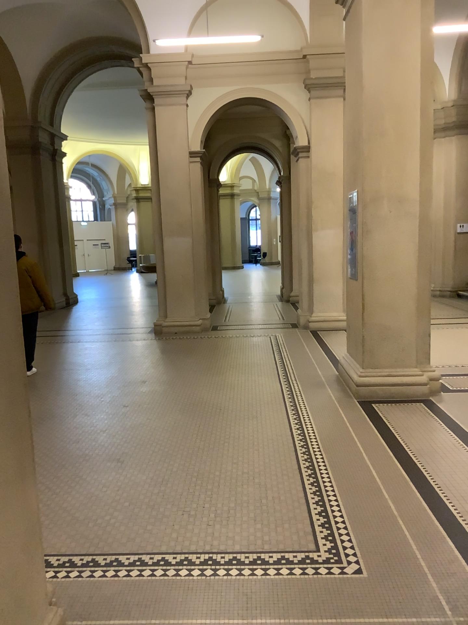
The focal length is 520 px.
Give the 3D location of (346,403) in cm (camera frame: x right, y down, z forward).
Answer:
(108, 93, 495)

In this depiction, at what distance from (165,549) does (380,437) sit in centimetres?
208

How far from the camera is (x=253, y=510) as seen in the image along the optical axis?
3.11 m

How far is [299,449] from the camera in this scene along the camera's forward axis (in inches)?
156

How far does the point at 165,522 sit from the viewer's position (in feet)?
9.86

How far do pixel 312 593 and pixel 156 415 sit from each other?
8.88ft

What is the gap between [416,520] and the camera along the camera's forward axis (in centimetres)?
294

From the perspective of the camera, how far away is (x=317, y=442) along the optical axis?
4.09 metres

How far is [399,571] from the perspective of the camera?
250 cm

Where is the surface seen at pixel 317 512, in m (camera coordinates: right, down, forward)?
(0.49, 1.22, 3.06)

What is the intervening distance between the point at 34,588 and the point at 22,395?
70 centimetres

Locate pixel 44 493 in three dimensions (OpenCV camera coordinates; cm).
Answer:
(-124, 123, 340)

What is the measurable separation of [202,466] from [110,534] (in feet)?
3.21

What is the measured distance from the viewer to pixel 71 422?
468cm

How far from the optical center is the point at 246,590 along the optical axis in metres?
2.41

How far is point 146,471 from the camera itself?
3.69 metres
